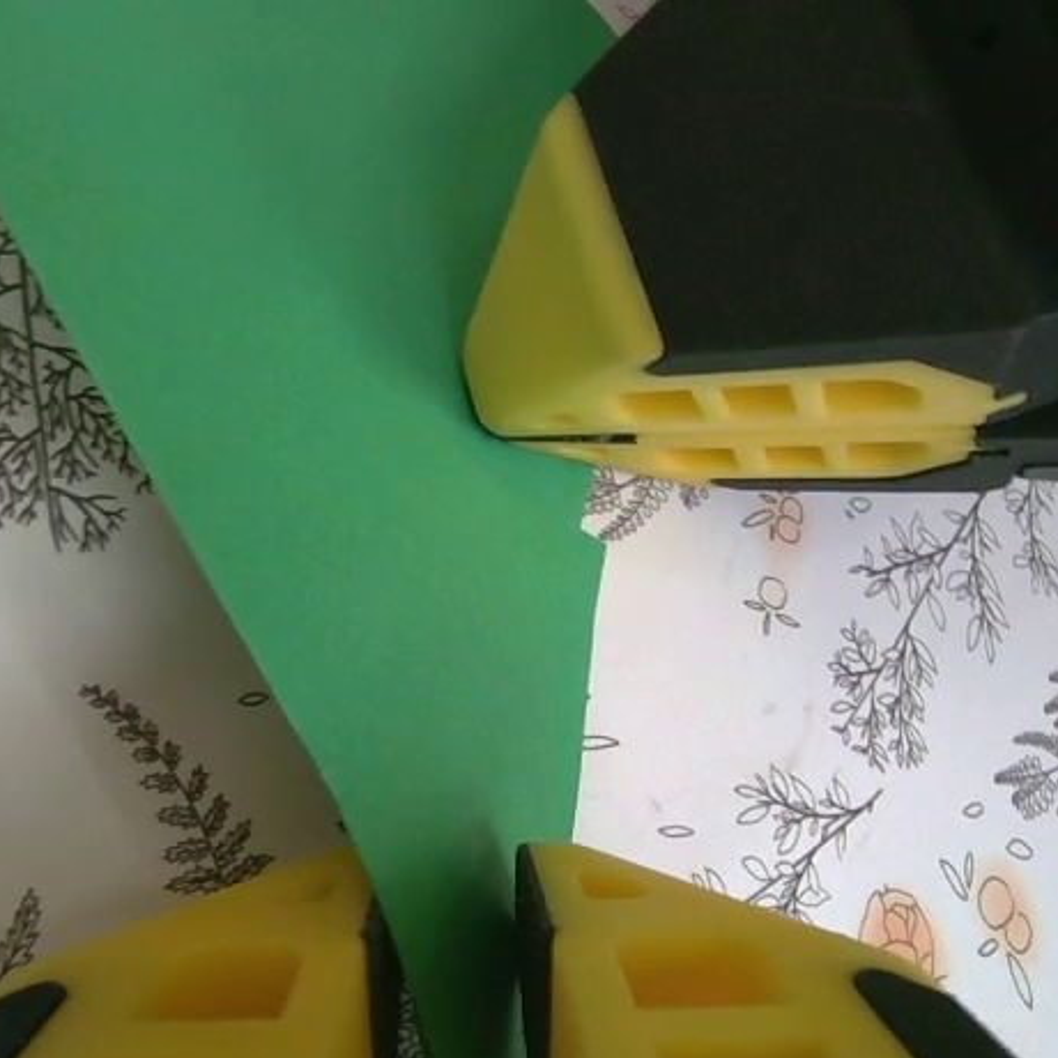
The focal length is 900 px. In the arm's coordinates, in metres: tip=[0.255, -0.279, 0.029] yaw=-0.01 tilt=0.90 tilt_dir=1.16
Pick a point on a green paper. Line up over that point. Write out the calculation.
Green paper: at (254, 196)
Where the gripper would land: (426, 882)
Gap right in the image ≈ -0.025 m
Gap up in the image ≈ 0.086 m
Image right, in the arm's axes = (cos(yaw), sin(yaw)) = (cos(-0.01), sin(-0.01)) = (1.000, -0.010)
Image up, in the arm's axes = (-sin(yaw), cos(yaw)) = (0.010, 1.000)
Move = gap right × image right + gap up × image up = -0.025 × (1.000, -0.010) + 0.086 × (0.010, 1.000) = (-0.024, 0.086) m
Goal = tip + move = (0.255, -0.279) + (-0.024, 0.086) = (0.231, -0.193) m
Distance to move = √((-0.024)² + 0.086²) = 0.089 m
Lined up before the move (within 0.02 m)? 0.089 ≥ 0.02, so no
